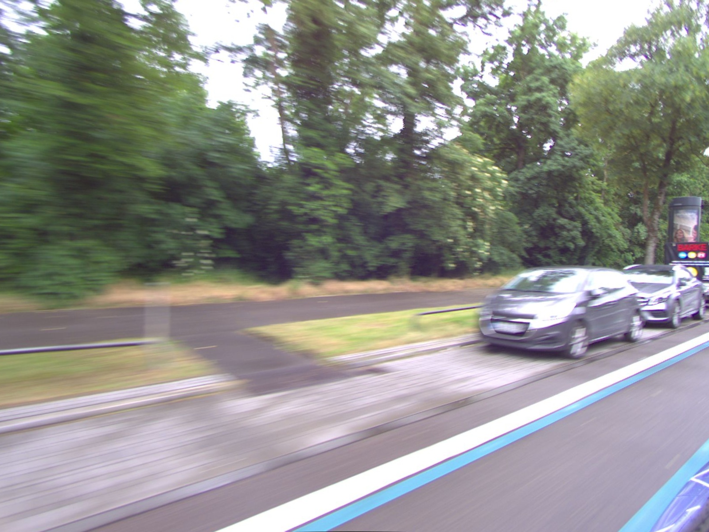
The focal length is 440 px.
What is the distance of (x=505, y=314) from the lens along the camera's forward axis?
7335 mm

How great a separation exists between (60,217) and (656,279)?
15958mm

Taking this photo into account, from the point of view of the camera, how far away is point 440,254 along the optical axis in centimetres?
1969

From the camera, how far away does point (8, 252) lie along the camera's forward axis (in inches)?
445

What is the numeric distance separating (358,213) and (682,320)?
10.0 metres

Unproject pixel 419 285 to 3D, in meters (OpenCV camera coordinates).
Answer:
(2.45, 0.70, 16.47)

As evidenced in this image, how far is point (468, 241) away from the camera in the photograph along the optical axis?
18819 millimetres

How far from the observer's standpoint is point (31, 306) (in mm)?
9013

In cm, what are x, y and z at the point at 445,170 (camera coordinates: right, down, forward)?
(380, -386, 1838)

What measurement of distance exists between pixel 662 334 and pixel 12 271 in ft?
47.7

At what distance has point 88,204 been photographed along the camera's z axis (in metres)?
9.82

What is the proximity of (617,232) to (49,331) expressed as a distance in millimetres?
30214

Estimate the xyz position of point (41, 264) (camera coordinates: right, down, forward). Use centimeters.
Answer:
(-674, -3, 944)

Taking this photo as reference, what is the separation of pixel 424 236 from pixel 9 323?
13050 millimetres

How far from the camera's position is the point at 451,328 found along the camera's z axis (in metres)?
8.74

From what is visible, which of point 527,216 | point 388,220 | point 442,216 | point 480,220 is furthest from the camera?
point 527,216

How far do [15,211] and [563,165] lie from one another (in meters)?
23.6

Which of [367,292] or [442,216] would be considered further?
[442,216]

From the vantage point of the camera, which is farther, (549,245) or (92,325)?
(549,245)

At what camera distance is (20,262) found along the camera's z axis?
10003 mm

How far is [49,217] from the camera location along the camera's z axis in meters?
10.3

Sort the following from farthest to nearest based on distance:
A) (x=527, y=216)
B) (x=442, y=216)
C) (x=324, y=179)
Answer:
1. (x=527, y=216)
2. (x=442, y=216)
3. (x=324, y=179)

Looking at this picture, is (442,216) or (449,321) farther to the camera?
(442,216)
